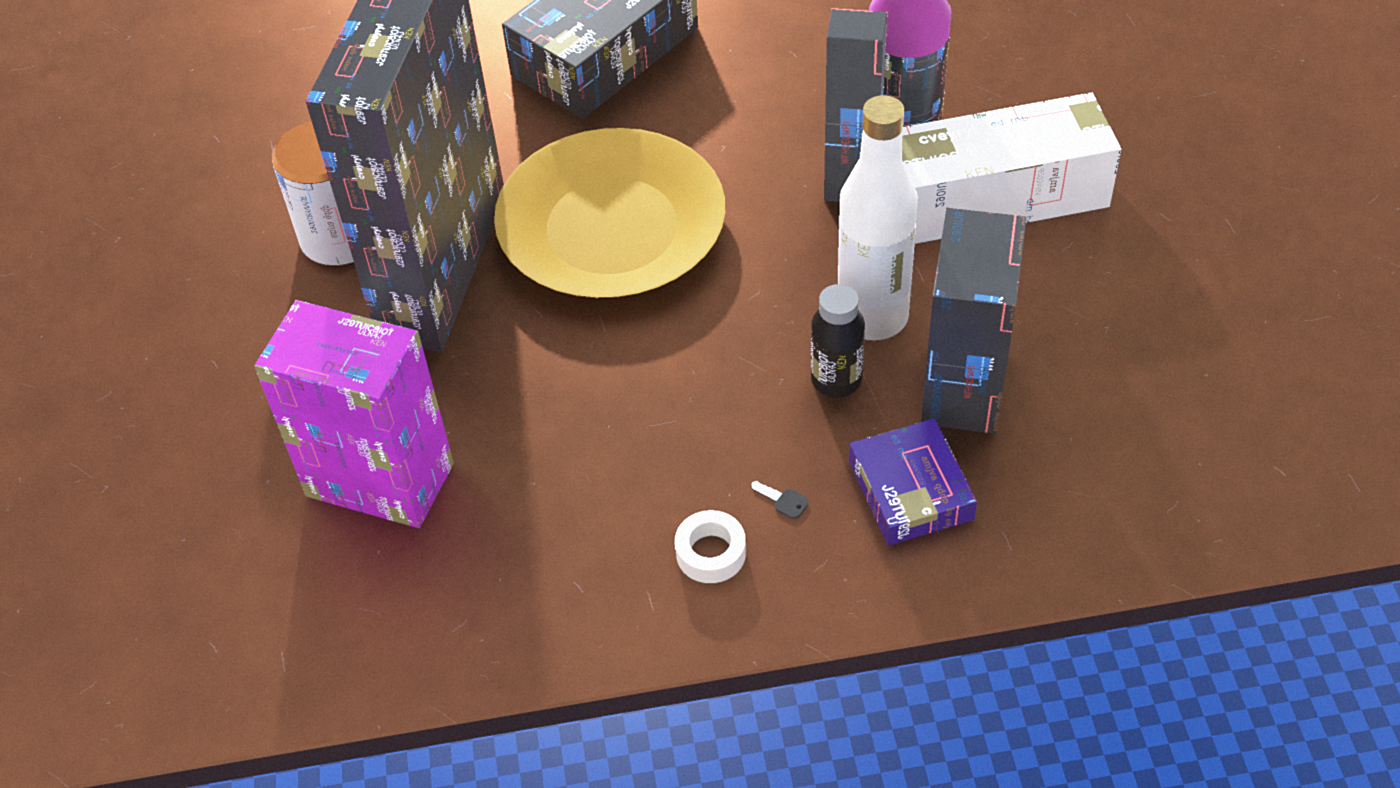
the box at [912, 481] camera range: 133cm
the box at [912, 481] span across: 8cm
